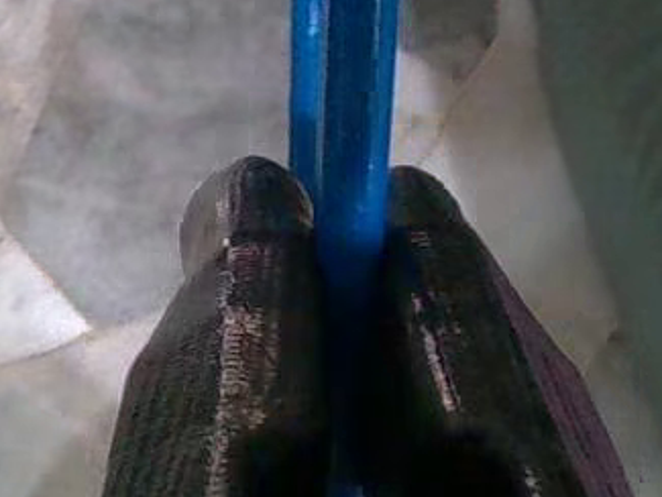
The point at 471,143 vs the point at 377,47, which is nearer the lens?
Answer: the point at 377,47
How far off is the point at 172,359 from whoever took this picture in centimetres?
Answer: 6.4 cm
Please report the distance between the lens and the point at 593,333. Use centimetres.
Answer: 81.2 cm
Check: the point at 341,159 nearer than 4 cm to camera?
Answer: no
